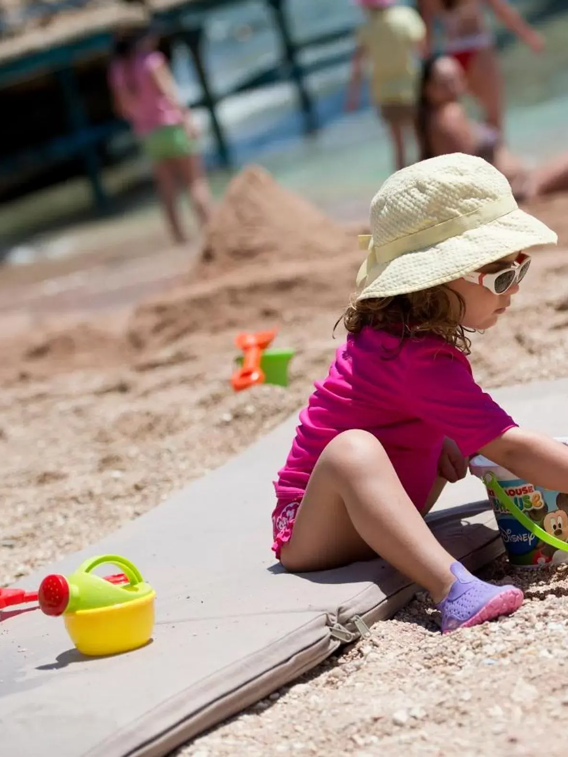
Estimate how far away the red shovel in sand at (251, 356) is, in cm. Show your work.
Opposite edges: (255, 331), (249, 387)
Physical size ≈ 19.5 cm
Size in pixels = sqrt((255 - 249)^2 + (387 - 331)^2) = 56 px
Focal length ≈ 1240 px
Depth = focal length * physical size / size in pixels = 1240 * 19.5 / 56 = 431.8 cm
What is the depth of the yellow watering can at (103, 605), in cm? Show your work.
Opposite edges: (38, 602), (154, 602)
Physical size ≈ 21.9 cm
Size in pixels = 154 - 38 = 116 px
Depth = focal length * physical size / size in pixels = 1240 * 21.9 / 116 = 234.1 cm
